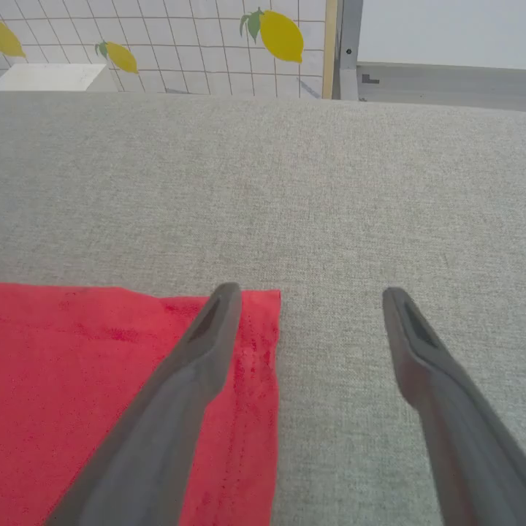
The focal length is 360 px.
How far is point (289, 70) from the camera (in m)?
0.717
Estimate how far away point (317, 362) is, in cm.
14.6
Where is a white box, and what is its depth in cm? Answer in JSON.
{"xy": [48, 77], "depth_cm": 72.0}
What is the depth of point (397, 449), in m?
0.129
